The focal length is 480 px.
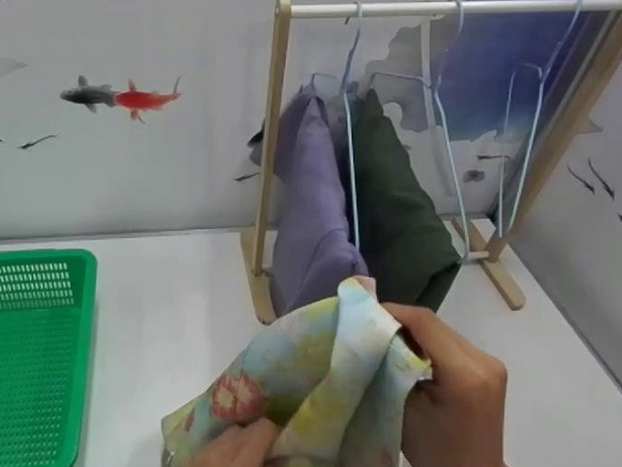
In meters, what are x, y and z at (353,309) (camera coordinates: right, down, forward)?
(0.026, 0.048, 0.317)

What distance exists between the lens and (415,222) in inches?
25.78

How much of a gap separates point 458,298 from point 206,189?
1.615 ft

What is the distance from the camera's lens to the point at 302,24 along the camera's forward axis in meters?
0.777

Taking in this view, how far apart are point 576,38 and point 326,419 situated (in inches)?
32.07

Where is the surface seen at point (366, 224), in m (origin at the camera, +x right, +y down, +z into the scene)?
(0.078, -0.012, 0.743)

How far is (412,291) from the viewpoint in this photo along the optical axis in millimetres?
637

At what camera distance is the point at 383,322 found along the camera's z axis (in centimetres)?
31.1

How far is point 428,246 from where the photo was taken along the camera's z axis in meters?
0.635

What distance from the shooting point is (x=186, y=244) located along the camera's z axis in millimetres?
876

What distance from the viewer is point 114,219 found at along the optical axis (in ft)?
2.966

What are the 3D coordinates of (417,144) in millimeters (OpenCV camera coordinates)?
(188, -161, 944)

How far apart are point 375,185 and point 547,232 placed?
0.435m

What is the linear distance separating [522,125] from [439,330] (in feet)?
2.531

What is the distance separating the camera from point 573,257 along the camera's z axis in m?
0.942

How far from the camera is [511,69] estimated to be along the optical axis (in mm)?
882
